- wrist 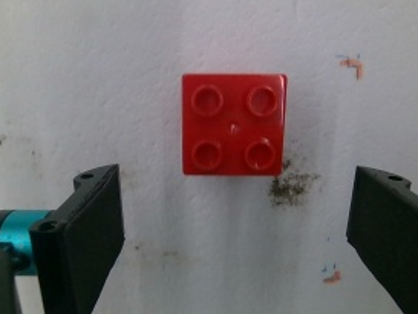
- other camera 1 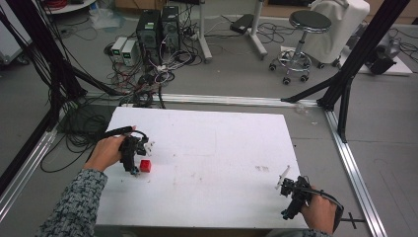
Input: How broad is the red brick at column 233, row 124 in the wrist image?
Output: 3.0 centimetres
